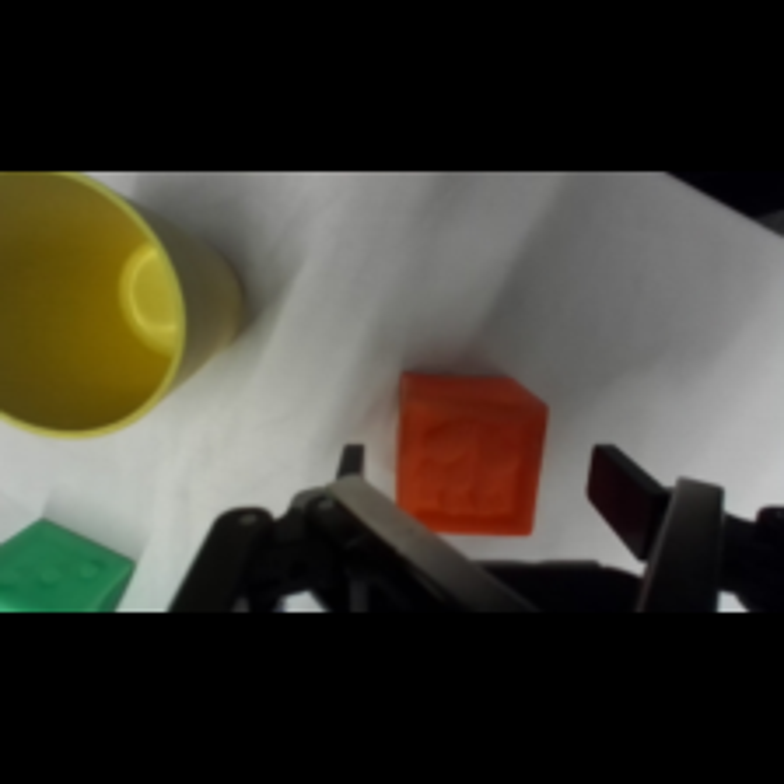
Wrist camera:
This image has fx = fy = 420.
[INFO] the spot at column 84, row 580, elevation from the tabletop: 0.022 m
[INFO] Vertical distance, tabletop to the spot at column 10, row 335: 0.056 m
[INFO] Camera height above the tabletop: 0.203 m
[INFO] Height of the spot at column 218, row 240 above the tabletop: 0.000 m
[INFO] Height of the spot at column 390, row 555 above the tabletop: 0.127 m
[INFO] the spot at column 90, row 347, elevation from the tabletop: 0.029 m
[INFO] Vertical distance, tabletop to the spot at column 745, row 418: 0.000 m
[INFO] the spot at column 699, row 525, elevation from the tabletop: 0.121 m
